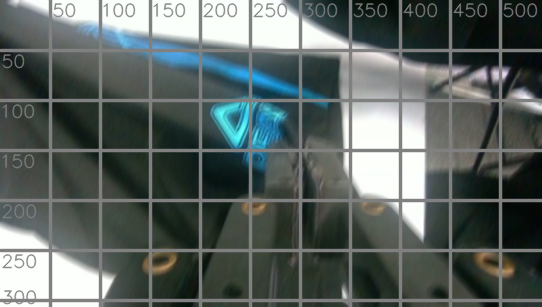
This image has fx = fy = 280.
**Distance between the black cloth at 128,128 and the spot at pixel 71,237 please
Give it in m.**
Around 0.081 m, point to point.

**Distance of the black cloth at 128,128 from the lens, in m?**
0.203 m or so.

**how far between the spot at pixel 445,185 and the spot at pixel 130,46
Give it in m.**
That's roughly 0.343 m.

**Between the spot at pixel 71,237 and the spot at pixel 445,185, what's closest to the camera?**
Looks like the spot at pixel 71,237.

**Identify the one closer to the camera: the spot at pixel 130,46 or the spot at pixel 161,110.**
That would be the spot at pixel 161,110.

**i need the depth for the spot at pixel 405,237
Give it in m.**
Somewhere near 0.061 m.

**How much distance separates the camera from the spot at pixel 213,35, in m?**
Maybe 0.288 m.

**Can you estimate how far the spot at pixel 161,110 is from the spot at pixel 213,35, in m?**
It comes to 0.147 m.

